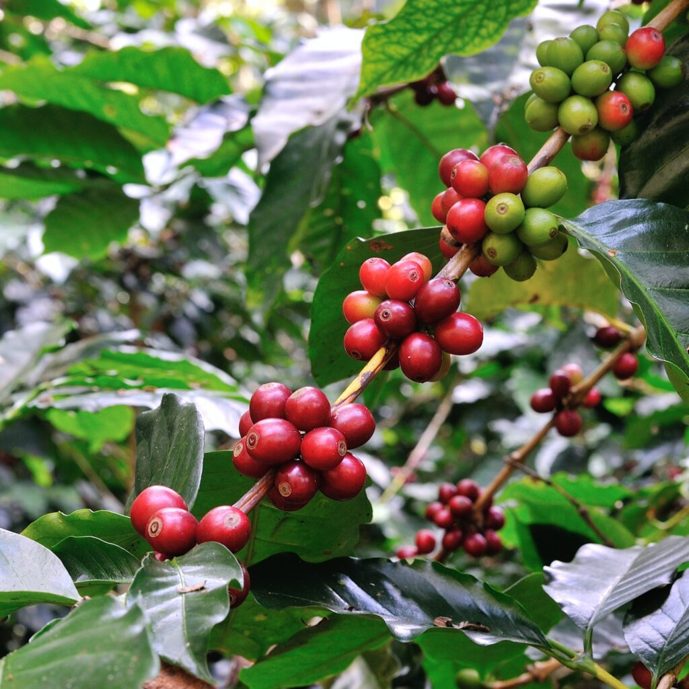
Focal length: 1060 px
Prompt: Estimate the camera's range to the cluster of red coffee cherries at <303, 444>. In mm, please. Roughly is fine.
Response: 270

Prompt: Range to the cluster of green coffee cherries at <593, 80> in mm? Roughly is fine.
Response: 320

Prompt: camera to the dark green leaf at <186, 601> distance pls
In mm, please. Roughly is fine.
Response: 249

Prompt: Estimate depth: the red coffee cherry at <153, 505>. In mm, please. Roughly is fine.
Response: 269

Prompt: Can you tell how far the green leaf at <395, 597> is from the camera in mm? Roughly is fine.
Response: 325

